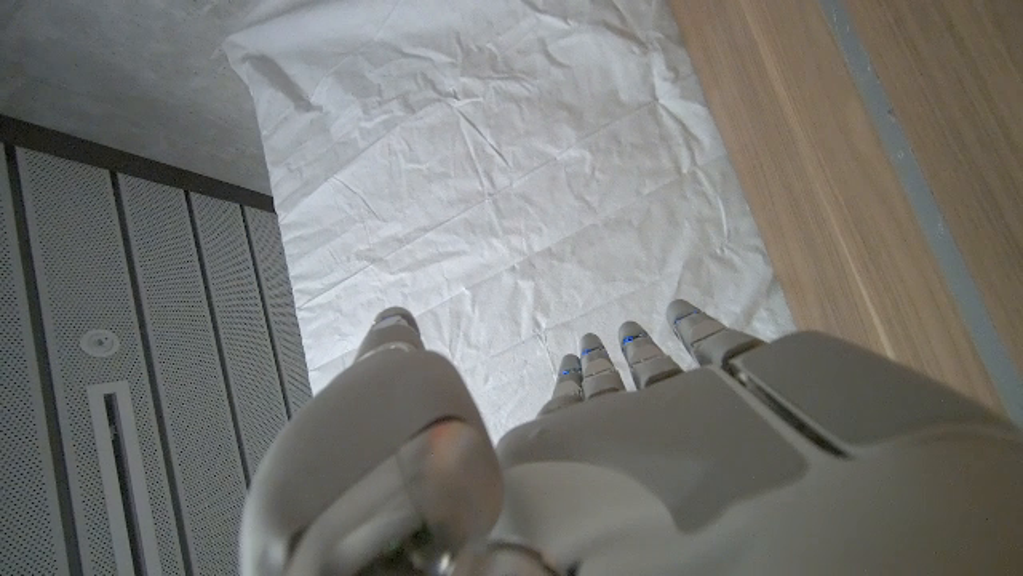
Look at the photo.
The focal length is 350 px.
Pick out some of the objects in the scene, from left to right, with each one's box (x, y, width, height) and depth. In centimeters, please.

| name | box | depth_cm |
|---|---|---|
| rectangular white slot fixture | [88, 381, 73, 195] | 94.7 |
| white crumpled sheet | [225, 0, 568, 437] | 59.5 |

